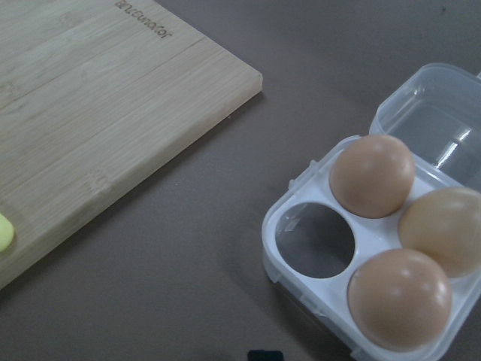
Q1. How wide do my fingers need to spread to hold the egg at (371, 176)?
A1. I'd say 1.6 inches.

